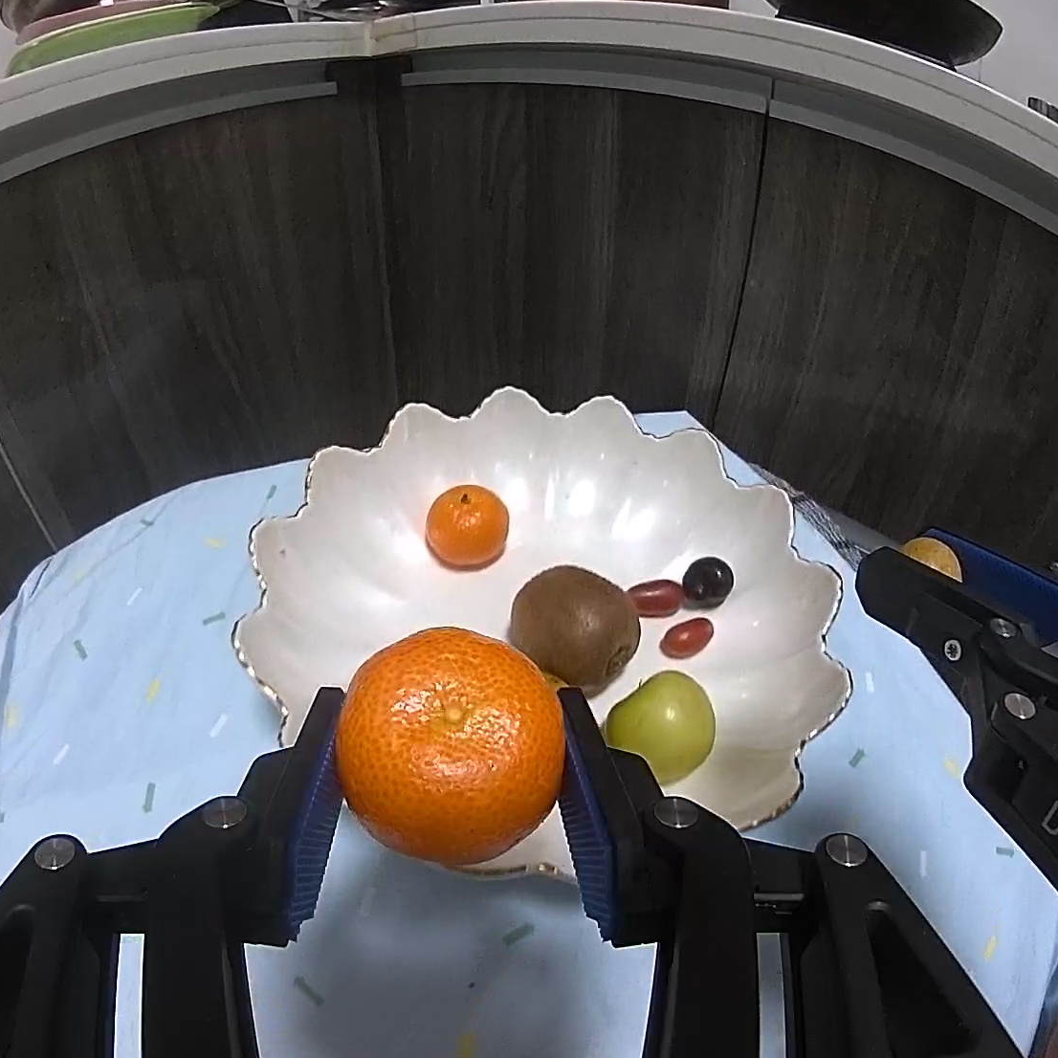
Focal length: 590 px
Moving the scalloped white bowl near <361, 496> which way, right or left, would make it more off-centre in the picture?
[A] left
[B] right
[A]
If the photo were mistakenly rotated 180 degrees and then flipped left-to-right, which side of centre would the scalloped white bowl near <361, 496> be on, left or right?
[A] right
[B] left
[B]
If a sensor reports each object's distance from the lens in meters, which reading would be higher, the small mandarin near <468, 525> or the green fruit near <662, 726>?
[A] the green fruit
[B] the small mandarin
[B]
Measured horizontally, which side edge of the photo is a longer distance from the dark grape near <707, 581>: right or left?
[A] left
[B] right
[A]
